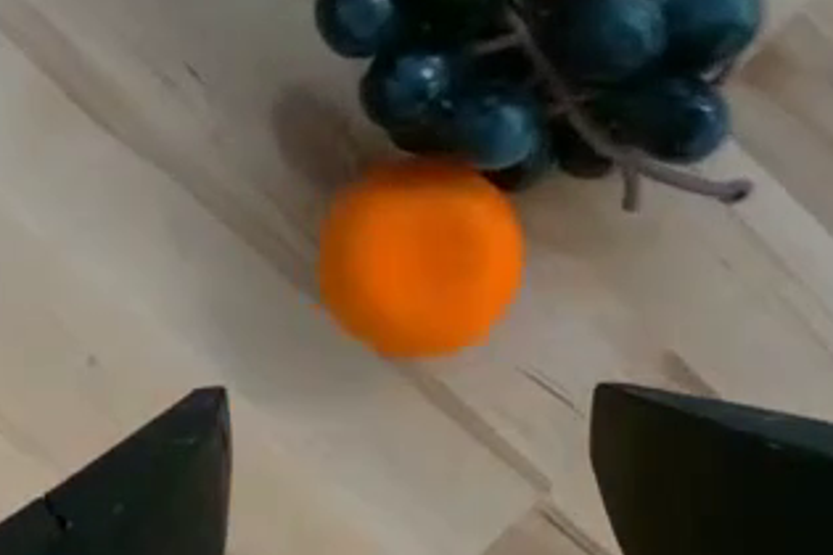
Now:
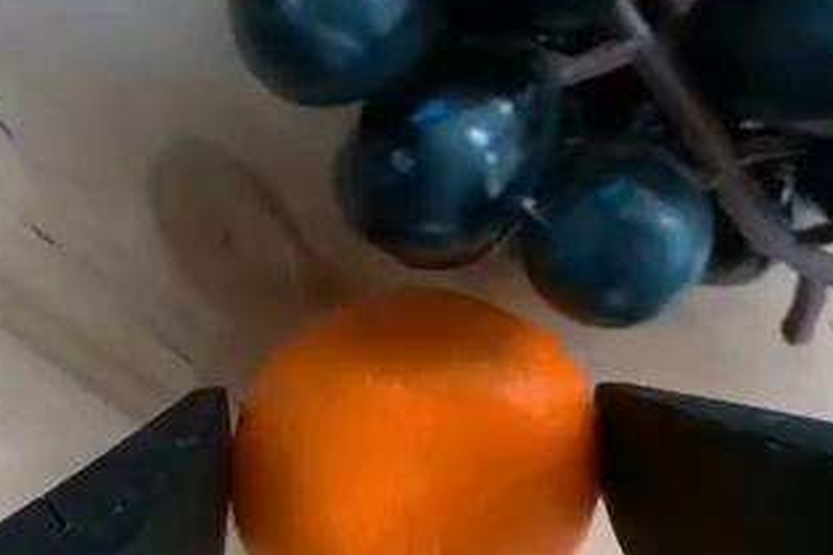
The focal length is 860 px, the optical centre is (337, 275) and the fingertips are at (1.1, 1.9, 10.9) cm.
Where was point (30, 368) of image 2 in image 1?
[204, 218]
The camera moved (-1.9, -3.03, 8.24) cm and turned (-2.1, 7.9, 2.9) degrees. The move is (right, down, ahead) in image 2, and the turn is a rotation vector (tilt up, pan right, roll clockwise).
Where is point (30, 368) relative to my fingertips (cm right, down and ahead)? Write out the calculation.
In image 1: (204, 218)
Lens distortion: small
Corrected for the turn = (204, 218) rotated by (2.1, -7.9, -2.9) degrees = (75, 194)
Disparity in y = 194 − 368 = -174 px
Pixels from centre = 194 − 275 = -81 px
Depth = (focal length × move down − pixels from centre × move ahead) ÷ disparity = (860 × (-3.03) − (-81) × 8.24) ÷ (-174) = (-2605.8 − (-667.44)) ÷ (-174) = -1938.36 ÷ (-174) = 11.1 cm
Right of the camera = (x − centre x) × depth ÷ focal length = (30 − 337) × 11.1 ÷ 860 = -4.0 cm
Down from the camera = (y − centre y) × depth ÷ focal length = (368 − 275) × 11.1 ÷ 860 = 1.2 cm
From the fingertips = (right, down, depth) − fingertips = (-4.0, 1.2, 11.1) − (1.1, 1.9, 10.9) = (-5.1, -0.7, 0.2) cm
Between the fingers? no
